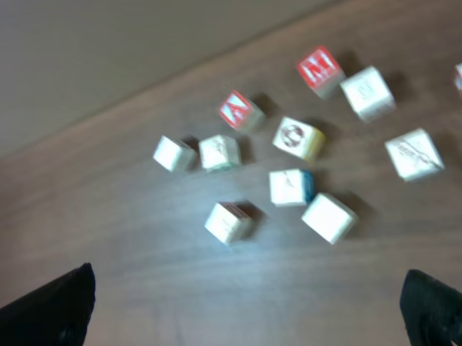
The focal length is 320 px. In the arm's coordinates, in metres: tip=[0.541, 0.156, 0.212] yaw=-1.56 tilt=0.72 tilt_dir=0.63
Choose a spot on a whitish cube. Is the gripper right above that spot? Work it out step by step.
Whitish cube: pixel (328, 217)
Spot straight below the gripper: (361, 236)
Gap right in the image ≈ -0.021 m
Gap up in the image ≈ 0.017 m
Image right, in the arm's axes = (cos(yaw), sin(yaw)) = (cos(-1.56), sin(-1.56)) = (0.011, -1.000)
Image up, in the arm's axes = (-sin(yaw), cos(yaw)) = (1.000, 0.011)
Move = gap right × image right + gap up × image up = -0.021 × (0.011, -1.000) + 0.017 × (1.000, 0.011) = (0.017, 0.021) m
Goal = tip + move = (0.541, 0.156) + (0.017, 0.021) = (0.558, 0.177) m
Length of the move = √(0.017² + 0.021²) = 0.027 m
Lined up (within 0.02 m)? 0.027 ≥ 0.02, so no
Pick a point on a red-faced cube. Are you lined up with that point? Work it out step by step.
Red-faced cube: pixel (322, 73)
Spot straight below the gripper: (361, 236)
Gap right in the image ≈ -0.021 m
Gap up in the image ≈ 0.145 m
Image right, in the arm's axes = (cos(yaw), sin(yaw)) = (cos(-1.56), sin(-1.56)) = (0.011, -1.000)
Image up, in the arm's axes = (-sin(yaw), cos(yaw)) = (1.000, 0.011)
Move = gap right × image right + gap up × image up = -0.021 × (0.011, -1.000) + 0.145 × (1.000, 0.011) = (0.145, 0.023) m
Goal = tip + move = (0.541, 0.156) + (0.145, 0.023) = (0.686, 0.179) m
Length of the move = √(0.145² + 0.023²) = 0.147 m
Lined up (within 0.02 m)? 0.147 ≥ 0.02, so no
